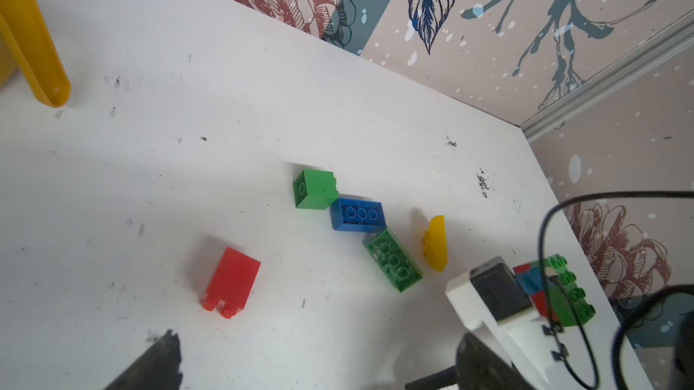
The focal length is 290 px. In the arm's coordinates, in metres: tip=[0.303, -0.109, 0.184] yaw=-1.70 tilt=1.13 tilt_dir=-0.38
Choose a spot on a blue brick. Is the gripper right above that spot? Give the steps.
Blue brick: pixel (356, 215)
Where the gripper would land: (213, 372)
Offset right in the image ~ 0.129 m
Offset up in the image ~ 0.149 m
Image right, in the arm's axes = (cos(yaw), sin(yaw)) = (cos(-1.70), sin(-1.70)) = (-0.129, -0.992)
Image up, in the arm's axes = (-sin(yaw), cos(yaw)) = (0.992, -0.129)
Move = offset right * image right + offset up * image up = 0.129 * (-0.129, -0.992) + 0.149 * (0.992, -0.129) = (0.131, -0.147) m
Goal = tip + move = (0.303, -0.109) + (0.131, -0.147) = (0.434, -0.256) m
Distance to move = sqrt(0.131**2 + (-0.147)**2) = 0.197 m
Lined up (within 0.02 m)? 0.197 >= 0.02, so no
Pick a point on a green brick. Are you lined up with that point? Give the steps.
Green brick: pixel (398, 266)
Where the gripper would land: (213, 372)
Offset right in the image ~ 0.183 m
Offset up in the image ~ 0.100 m
Image right, in the arm's axes = (cos(yaw), sin(yaw)) = (cos(-1.70), sin(-1.70)) = (-0.129, -0.992)
Image up, in the arm's axes = (-sin(yaw), cos(yaw)) = (0.992, -0.129)
Move = offset right * image right + offset up * image up = 0.183 * (-0.129, -0.992) + 0.100 * (0.992, -0.129) = (0.076, -0.194) m
Goal = tip + move = (0.303, -0.109) + (0.076, -0.194) = (0.379, -0.303) m
Distance to move = sqrt(0.076**2 + (-0.194)**2) = 0.208 m
Lined up (within 0.02 m)? 0.208 >= 0.02, so no
